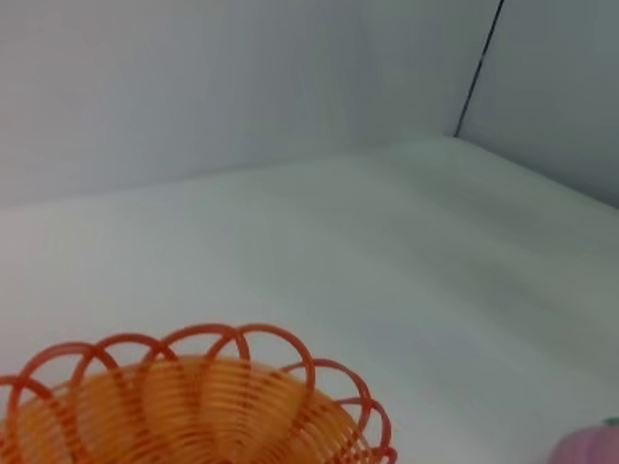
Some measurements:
<question>For this image, determine the depth of the point at (x=230, y=212). Report lengths in metres. Return JSON.</question>
<answer>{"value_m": 0.635}</answer>
<question>Is the point at (x=223, y=270) or is the point at (x=199, y=374) the farther one from the camera? Return JSON.</question>
<answer>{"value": "point at (x=223, y=270)"}</answer>
<question>am i right that the point at (x=120, y=398) is further from camera than the point at (x=10, y=181)
Return JSON.</question>
<answer>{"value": false}</answer>
<question>the depth at the point at (x=508, y=206)? Report lengths in metres. Return JSON.</question>
<answer>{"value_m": 0.792}</answer>
<question>The point at (x=201, y=102) and the point at (x=508, y=206): distance? Report lengths in metres. Return JSON.</question>
<answer>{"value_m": 0.283}</answer>
<question>Distance, the point at (x=199, y=374) to the point at (x=223, y=270)? Report lengths in metres. Return JSON.</question>
<answer>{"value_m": 0.138}</answer>
